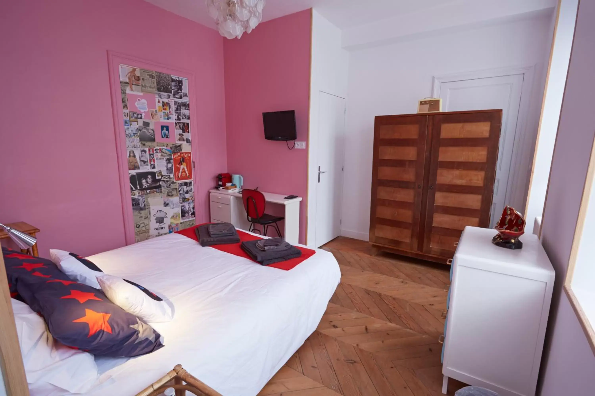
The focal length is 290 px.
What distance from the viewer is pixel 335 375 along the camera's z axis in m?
1.82

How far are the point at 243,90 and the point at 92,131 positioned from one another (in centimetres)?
191

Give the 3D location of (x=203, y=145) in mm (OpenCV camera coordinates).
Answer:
(-1275, -718, 3926)

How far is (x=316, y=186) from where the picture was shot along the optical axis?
3.81 m

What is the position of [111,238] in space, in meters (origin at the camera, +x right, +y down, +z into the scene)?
(-1.98, 0.43, 3.08)

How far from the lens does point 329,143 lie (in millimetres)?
3990

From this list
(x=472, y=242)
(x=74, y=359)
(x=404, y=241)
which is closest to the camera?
(x=74, y=359)

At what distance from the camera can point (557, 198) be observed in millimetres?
1551

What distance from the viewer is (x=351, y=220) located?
444cm

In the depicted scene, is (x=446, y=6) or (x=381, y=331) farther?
(x=446, y=6)

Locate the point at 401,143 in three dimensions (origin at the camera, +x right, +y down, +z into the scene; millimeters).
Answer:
(1172, -616, 3271)

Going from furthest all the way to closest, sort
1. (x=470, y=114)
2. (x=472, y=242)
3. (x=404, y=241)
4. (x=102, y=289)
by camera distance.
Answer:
1. (x=404, y=241)
2. (x=470, y=114)
3. (x=472, y=242)
4. (x=102, y=289)

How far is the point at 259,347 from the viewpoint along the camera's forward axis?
56.5 inches

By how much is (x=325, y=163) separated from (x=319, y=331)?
2.29m

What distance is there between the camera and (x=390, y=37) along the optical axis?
3.53 metres

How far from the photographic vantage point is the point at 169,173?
11.6ft

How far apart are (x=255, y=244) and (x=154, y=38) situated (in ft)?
8.87

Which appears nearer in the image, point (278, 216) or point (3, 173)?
point (3, 173)

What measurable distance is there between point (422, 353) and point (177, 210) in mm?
3070

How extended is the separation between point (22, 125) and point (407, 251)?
3.92 metres

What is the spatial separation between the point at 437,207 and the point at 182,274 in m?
2.66

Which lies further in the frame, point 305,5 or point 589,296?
point 305,5

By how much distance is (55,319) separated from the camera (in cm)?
100
